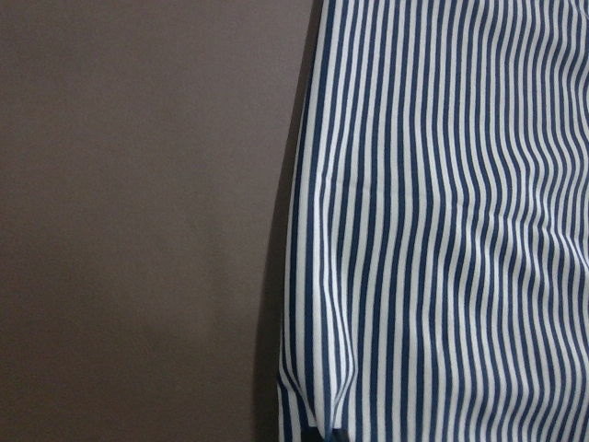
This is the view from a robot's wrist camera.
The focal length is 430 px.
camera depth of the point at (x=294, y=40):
19.4 cm.
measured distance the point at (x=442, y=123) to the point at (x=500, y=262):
7.4 cm.
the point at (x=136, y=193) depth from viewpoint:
16.0 cm.
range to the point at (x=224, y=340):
16.3 cm.
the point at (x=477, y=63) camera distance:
22.6 cm.
